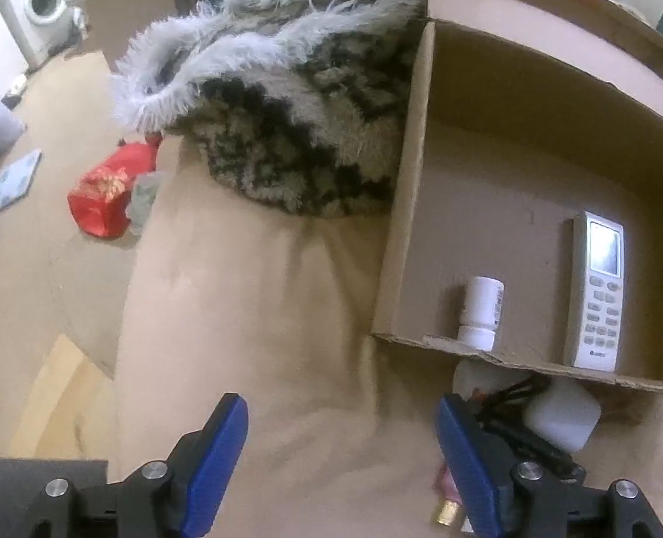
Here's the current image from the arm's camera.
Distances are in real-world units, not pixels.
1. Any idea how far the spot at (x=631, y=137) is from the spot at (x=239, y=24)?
338 millimeters
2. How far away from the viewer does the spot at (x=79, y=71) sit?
1347 millimeters
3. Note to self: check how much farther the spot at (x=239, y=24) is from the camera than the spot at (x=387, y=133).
35 millimeters
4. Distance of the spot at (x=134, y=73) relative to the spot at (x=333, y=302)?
287 millimeters
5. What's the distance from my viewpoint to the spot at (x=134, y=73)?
269 millimeters
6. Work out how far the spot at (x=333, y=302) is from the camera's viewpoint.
235 millimeters
